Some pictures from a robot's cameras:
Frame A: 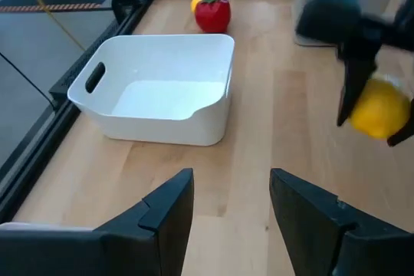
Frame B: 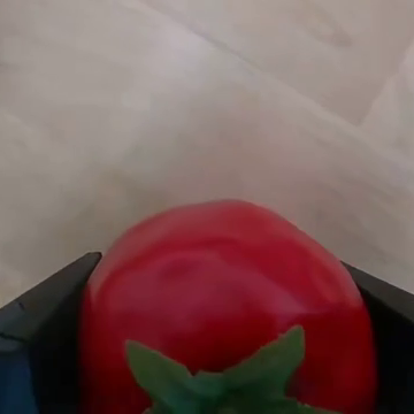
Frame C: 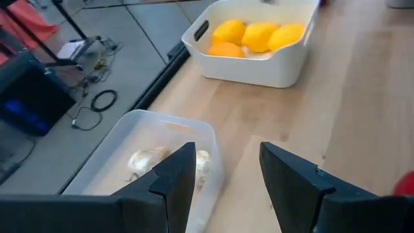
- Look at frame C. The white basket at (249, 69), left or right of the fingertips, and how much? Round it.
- I need to move sideways to line up with the white basket at (249, 69), and the move is 0.05 m to the right.
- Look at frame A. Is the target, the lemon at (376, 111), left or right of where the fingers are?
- With respect to the fingers, the lemon at (376, 111) is located on the right.
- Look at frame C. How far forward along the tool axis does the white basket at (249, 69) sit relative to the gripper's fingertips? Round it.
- Along the tool axis, the white basket at (249, 69) sits beyond the tool tip by 0.23 m.
